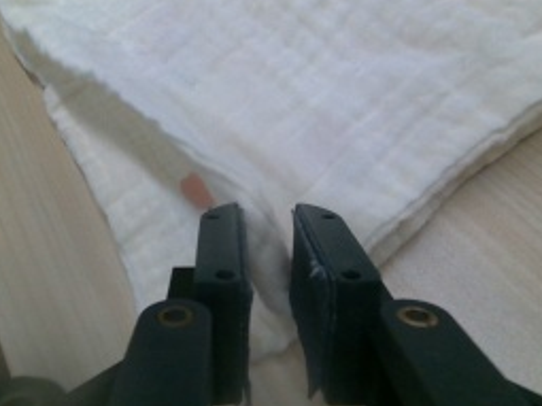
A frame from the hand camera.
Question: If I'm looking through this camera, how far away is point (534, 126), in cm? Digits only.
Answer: 13

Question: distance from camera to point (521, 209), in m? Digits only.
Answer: 0.12

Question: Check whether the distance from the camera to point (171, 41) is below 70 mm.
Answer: no

